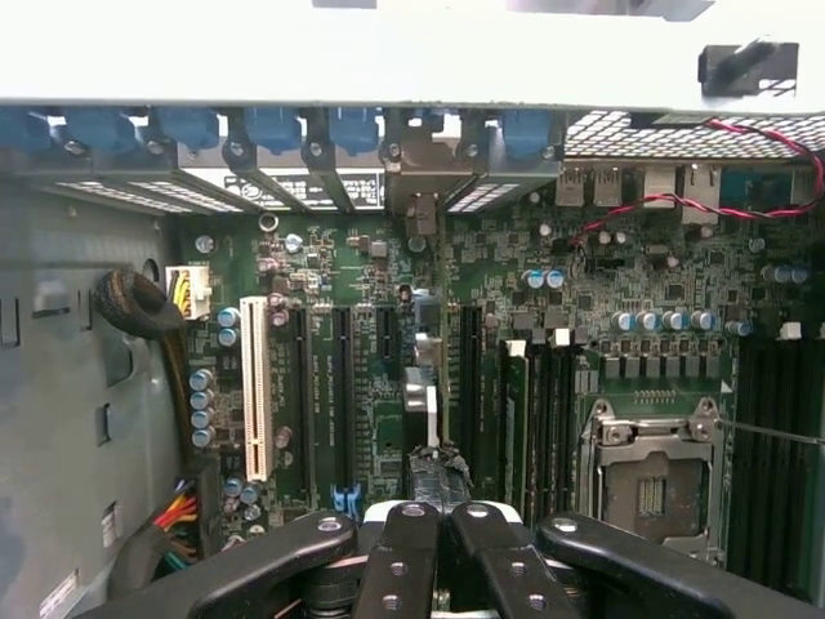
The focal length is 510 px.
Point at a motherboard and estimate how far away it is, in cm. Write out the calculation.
Pixel: (576, 347)
Edge pixels: (190, 347), (737, 374)
Size in the image = √((737 - 190)² + (374 - 347)²) = 548 px
True size ≈ 27.4 cm
Distance from the camera = focal length · true size / size in the image = 510 · 27.4 / 548 = 25.5 cm
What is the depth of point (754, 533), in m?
0.265
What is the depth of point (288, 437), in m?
0.244
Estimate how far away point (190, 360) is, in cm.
24.2
